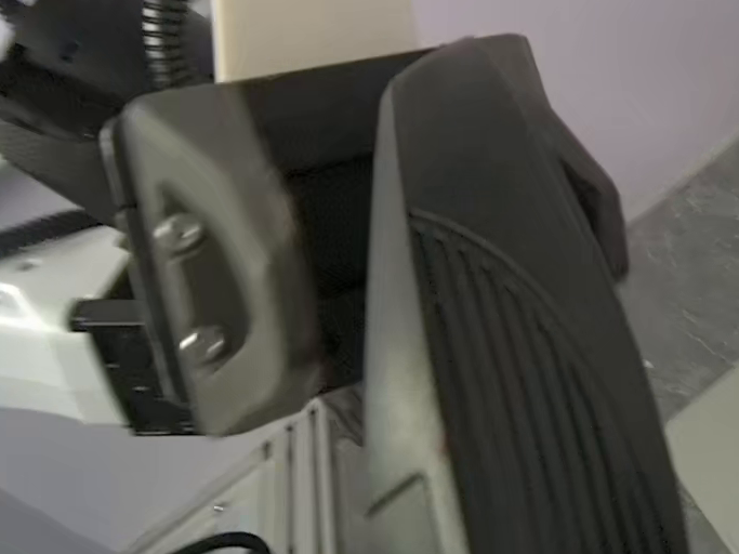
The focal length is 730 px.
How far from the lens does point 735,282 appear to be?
539 mm

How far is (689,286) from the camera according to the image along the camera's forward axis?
56.9cm

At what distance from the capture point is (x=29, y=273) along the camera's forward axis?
29.4 cm

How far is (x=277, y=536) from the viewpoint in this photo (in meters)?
0.73

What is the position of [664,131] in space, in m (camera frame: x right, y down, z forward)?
(0.306, -0.140, 0.700)

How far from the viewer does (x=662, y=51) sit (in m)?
0.67

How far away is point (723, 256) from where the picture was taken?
56.3 centimetres

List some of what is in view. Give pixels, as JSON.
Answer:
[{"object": "black mouse", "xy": [499, 383]}]

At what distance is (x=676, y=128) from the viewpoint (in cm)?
69.9

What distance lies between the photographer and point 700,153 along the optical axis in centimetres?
71.2
